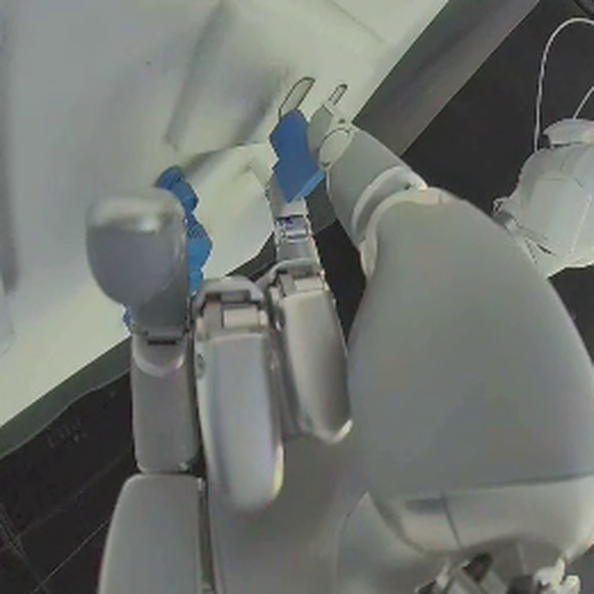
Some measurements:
Q: I need to know: is the spot at pixel x=403, y=67 over 20 inches from the camera?
A: Nope.
Q: Say how much deeper the spot at pixel x=563, y=286 sits than the spot at pixel x=405, y=7. Roughly is fine. Reply in plain English.
A: I'd say 28 inches.
Q: Nearer to camera: the spot at pixel x=161, y=99, or the spot at pixel x=341, y=65? Reply in plain English.
A: Pretty sure it's the spot at pixel x=161, y=99.
Q: If I drew a straight line from the spot at pixel x=220, y=55 to the spot at pixel x=405, y=7, how long would it be? Roughly is fine. Reply in plain English.
A: That's roughly 4 inches.
Q: Please report the distance between the lens and the spot at pixel x=318, y=83. Roughly is fine. Reply in plain English.
A: It's roughly 5 inches from the lens.
Q: Find the depth of the spot at pixel x=220, y=55. Roughly is fine. Reply in plain English.
A: Close to 3 inches.
